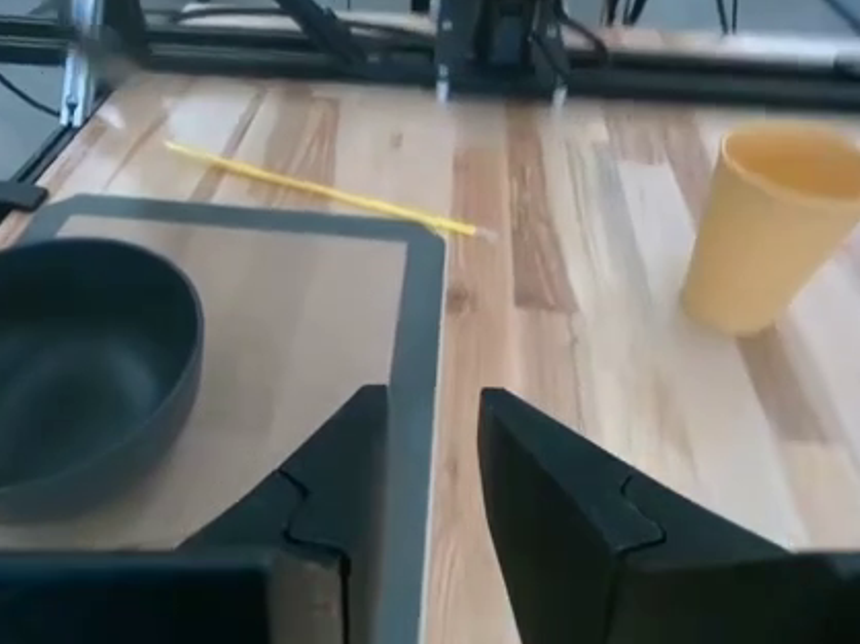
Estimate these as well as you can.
Would it be wrong to say the cup is in the right half of the picture?
[A] yes
[B] no
B
To remove the cup from the shot by discarding one half, left or right, which half goes?
[A] left
[B] right
B
